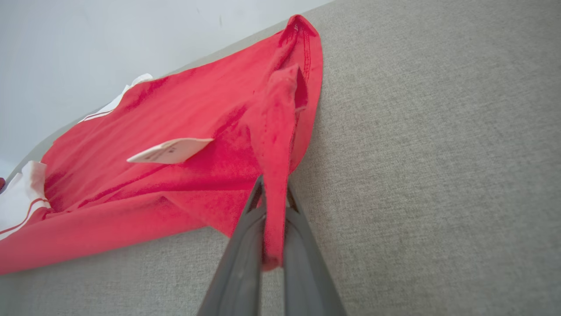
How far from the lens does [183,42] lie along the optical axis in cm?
49.7

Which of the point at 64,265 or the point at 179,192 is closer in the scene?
the point at 179,192

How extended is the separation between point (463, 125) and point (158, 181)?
0.211m

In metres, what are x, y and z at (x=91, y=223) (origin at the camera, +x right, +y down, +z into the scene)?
(-0.145, 0.051, 0.161)

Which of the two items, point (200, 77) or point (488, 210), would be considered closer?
point (488, 210)

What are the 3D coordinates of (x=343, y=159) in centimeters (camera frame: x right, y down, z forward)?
(4.1, 0.2, 13.7)

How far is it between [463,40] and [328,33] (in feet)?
0.404

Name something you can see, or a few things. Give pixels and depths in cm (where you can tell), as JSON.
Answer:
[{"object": "white label", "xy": [168, 150]}, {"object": "garment", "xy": [175, 123], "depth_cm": 22.7}]

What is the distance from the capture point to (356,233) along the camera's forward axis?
114 millimetres

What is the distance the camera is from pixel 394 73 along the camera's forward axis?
0.162 meters

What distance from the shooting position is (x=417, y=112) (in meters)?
0.137

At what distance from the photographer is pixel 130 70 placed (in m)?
0.546

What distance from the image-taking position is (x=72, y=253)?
0.543 ft

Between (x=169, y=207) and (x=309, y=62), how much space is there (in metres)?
0.172

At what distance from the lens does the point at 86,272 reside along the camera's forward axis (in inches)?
6.50

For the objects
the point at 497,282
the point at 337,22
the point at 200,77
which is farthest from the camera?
the point at 200,77

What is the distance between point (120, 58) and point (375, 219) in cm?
66.1

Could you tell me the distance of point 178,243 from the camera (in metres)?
0.147
